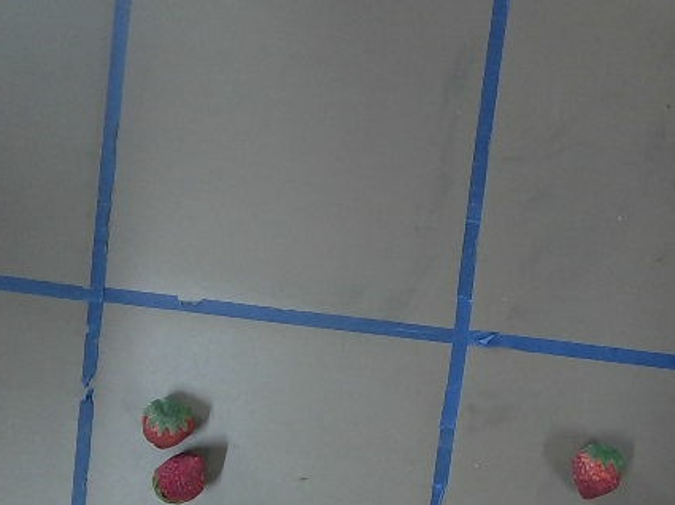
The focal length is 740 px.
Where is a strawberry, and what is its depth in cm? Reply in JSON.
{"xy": [167, 421], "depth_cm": 46.9}
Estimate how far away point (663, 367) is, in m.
0.487
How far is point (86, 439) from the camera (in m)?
0.496
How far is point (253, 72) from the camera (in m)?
0.476
